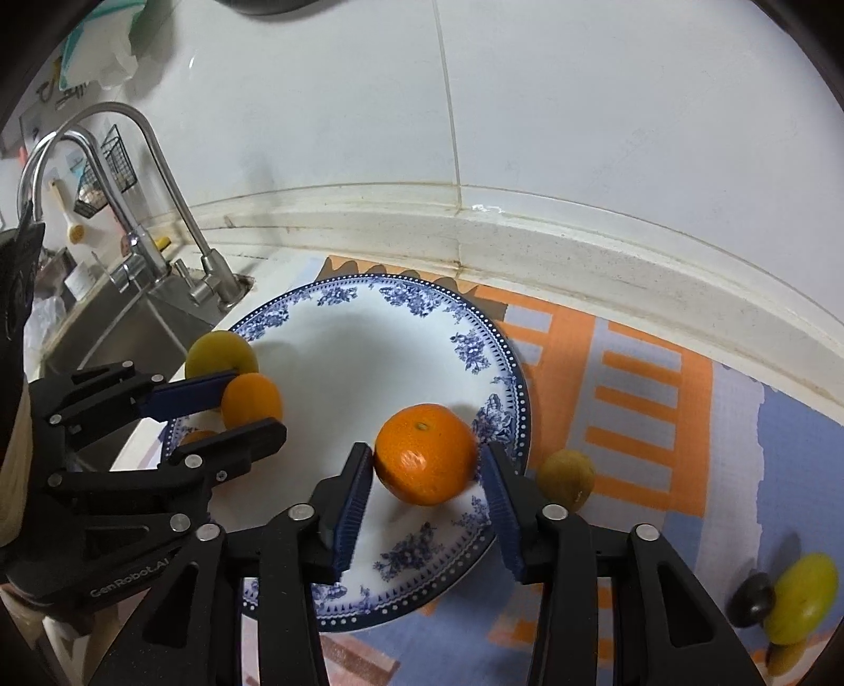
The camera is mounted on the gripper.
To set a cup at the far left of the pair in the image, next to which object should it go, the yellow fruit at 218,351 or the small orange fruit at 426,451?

the yellow fruit

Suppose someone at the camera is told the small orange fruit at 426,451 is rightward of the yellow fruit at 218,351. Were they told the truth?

yes

